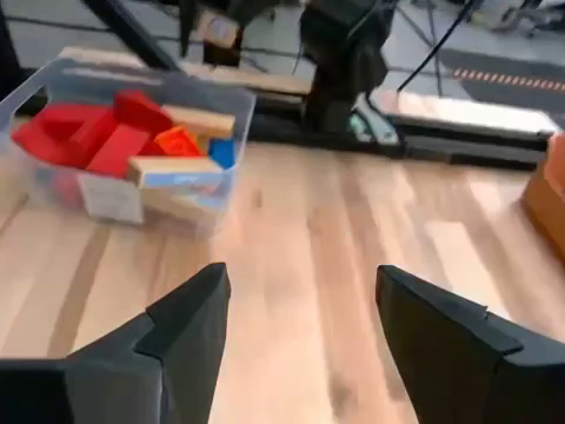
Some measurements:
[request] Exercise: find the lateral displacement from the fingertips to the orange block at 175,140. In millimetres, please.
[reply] 95 mm left
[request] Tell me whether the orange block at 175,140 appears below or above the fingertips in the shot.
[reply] above
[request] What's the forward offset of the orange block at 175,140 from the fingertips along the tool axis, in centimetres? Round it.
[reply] 25 cm
